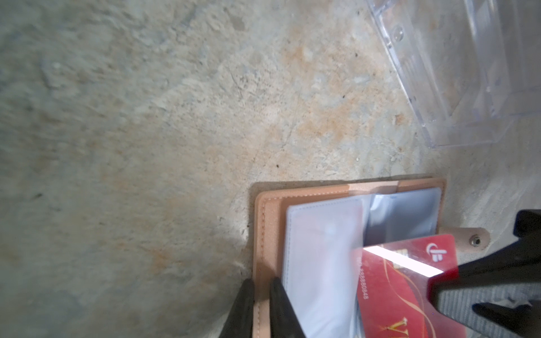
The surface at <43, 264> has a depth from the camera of 2.5 in.
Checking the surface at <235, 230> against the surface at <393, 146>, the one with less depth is the surface at <235, 230>.
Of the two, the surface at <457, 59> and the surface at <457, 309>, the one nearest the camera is the surface at <457, 309>.
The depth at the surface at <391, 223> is 5.3 in.
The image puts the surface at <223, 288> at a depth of 3.6 in.
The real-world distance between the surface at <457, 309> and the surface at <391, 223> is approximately 2.1 in.
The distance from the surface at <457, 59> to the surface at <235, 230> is 7.5 in.
